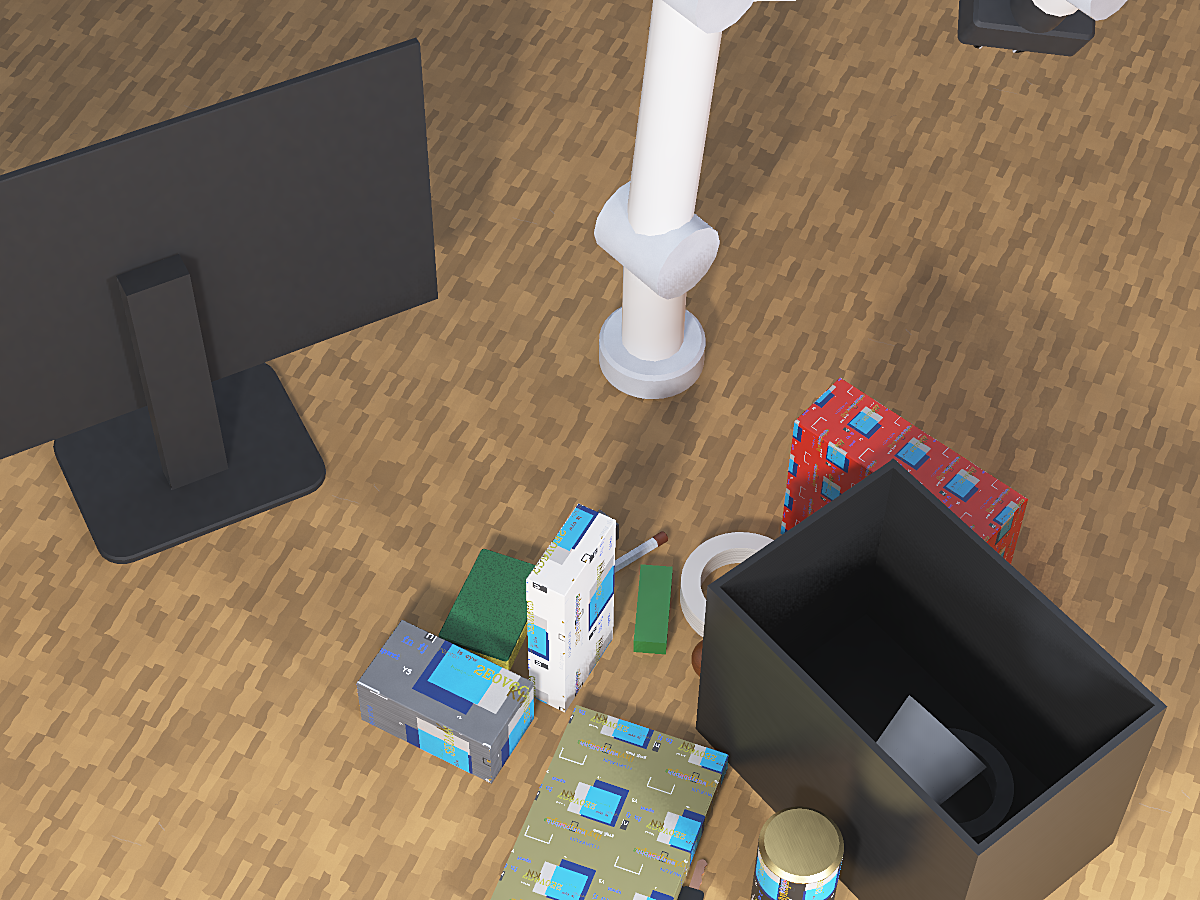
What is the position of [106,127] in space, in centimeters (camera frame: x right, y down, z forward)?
(-51.6, -33.7, 240.5)

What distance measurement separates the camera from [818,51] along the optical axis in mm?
2484

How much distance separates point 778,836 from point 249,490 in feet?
2.051

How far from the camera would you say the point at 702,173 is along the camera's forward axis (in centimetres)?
237.2

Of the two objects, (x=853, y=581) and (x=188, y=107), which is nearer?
(x=853, y=581)

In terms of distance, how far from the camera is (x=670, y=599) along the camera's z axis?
2.053 meters

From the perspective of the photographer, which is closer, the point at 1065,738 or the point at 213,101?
the point at 1065,738

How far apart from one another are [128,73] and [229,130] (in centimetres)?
65.6

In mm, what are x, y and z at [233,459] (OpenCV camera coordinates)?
(-340, 9, 2131)

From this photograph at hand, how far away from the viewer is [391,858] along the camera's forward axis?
6.219ft

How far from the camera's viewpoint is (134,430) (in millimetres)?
2150

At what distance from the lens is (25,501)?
2.112m

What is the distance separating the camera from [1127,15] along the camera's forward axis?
2.523 meters

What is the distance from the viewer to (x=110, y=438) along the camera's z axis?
7.035 feet

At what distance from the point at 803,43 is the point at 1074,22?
37.7cm

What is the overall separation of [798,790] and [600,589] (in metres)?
0.235

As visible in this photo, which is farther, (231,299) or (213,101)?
(213,101)
